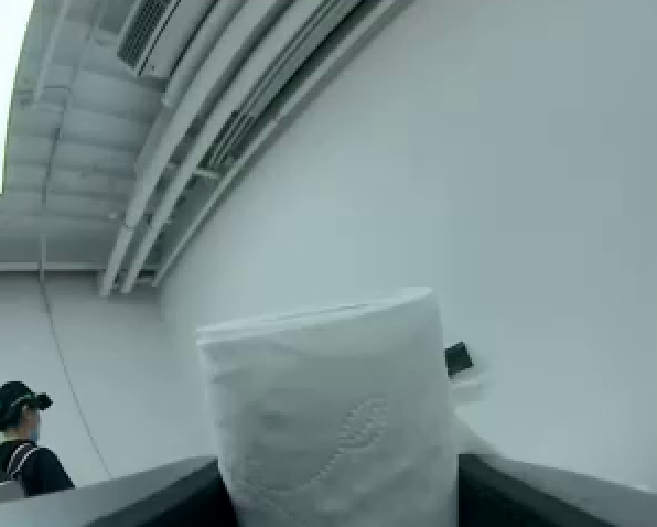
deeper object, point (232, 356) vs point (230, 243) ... point (230, 243)
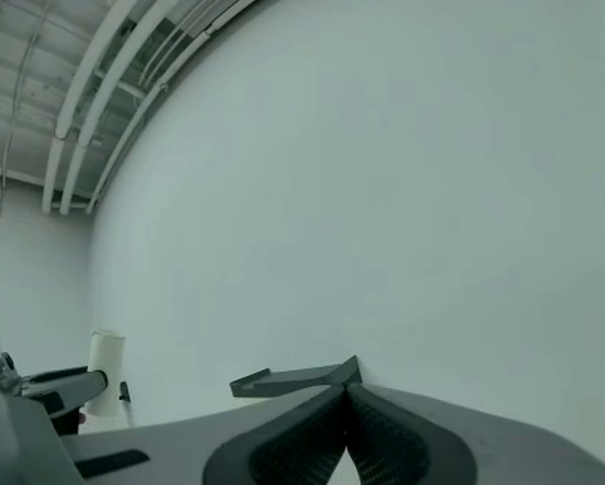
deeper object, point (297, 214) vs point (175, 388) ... point (175, 388)
